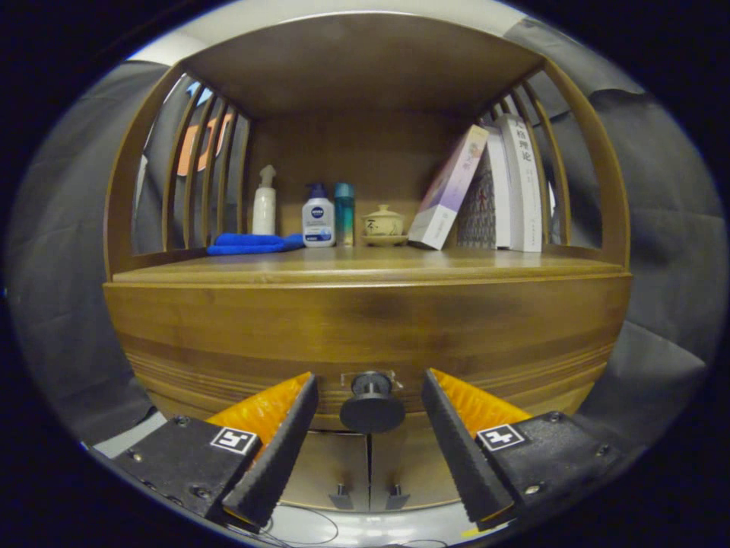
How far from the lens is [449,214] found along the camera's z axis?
299mm

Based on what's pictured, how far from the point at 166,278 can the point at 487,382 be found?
0.262 m

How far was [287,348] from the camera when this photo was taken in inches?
5.53

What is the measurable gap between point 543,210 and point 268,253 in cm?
40.9

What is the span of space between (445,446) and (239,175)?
0.559 m

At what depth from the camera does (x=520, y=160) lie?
267mm

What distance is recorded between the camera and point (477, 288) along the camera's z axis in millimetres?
133

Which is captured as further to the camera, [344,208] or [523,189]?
[344,208]

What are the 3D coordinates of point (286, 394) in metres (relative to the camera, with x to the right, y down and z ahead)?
(-0.042, 0.072, 0.109)

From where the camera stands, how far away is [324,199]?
42.5cm

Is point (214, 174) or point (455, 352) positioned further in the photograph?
point (214, 174)

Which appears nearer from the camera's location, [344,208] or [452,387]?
[452,387]

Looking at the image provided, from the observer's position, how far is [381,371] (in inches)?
5.57

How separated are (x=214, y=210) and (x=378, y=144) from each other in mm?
352

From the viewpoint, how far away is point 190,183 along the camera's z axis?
0.863 ft

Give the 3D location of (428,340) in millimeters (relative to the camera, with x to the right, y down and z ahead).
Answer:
(38, 46, 138)

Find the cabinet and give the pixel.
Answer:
(128,320)

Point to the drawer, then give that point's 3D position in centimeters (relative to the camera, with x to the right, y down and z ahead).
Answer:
(363, 335), at (-0.1, 4.1, 13.9)

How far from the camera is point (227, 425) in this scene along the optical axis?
0.233ft

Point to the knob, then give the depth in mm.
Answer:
(372, 403), 100 mm
